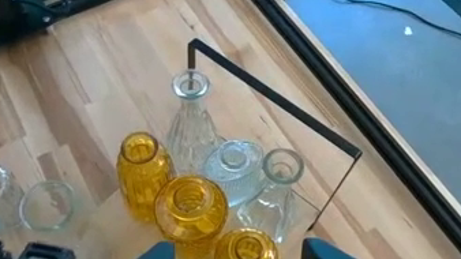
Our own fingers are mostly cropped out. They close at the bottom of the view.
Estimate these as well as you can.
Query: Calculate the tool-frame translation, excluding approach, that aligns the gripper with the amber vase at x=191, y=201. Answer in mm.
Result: 18 to the left and 108 down
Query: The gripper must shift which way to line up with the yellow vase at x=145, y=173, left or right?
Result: left
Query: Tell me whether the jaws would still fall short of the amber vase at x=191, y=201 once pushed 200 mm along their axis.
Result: Yes
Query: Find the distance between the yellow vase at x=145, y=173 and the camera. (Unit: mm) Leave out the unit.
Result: 432
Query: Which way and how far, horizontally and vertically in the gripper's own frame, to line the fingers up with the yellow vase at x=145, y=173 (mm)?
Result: 63 to the left and 88 down
